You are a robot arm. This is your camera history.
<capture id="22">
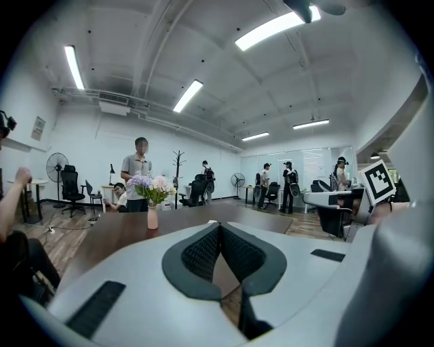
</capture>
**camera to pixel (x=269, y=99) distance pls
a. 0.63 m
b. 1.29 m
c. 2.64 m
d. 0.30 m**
c

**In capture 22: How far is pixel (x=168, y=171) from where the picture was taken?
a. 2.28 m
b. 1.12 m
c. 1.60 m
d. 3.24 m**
d

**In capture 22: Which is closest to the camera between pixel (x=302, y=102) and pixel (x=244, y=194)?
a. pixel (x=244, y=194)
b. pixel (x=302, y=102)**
b

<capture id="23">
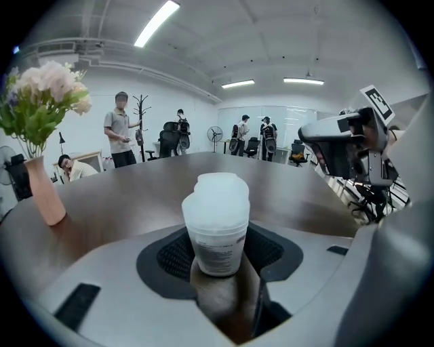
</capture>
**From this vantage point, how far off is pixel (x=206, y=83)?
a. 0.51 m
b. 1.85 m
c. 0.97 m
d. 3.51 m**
d

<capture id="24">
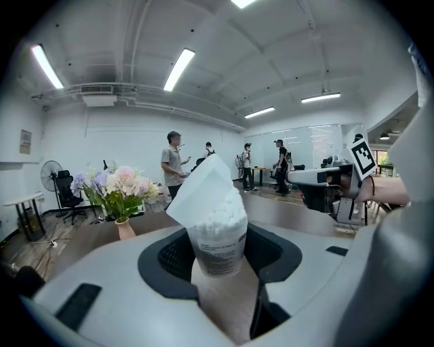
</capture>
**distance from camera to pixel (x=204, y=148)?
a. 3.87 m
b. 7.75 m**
a

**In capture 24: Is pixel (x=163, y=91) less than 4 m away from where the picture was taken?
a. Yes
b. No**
a

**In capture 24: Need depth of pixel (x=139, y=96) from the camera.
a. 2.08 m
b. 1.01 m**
a

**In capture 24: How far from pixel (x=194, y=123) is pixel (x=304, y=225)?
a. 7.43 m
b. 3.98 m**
b

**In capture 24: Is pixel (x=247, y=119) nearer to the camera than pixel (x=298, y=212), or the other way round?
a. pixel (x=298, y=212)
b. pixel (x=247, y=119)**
a

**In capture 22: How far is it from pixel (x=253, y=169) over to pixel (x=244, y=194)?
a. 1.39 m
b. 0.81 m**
a

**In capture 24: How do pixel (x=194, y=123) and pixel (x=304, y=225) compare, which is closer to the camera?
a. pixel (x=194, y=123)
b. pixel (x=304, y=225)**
b

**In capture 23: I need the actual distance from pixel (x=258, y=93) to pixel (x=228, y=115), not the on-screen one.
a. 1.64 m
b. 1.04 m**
a

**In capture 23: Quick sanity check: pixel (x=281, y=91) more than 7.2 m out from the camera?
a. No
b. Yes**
a

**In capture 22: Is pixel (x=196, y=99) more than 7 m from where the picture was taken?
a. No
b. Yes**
a

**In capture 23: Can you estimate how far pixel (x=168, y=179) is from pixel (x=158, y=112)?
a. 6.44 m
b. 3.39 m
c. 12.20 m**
b

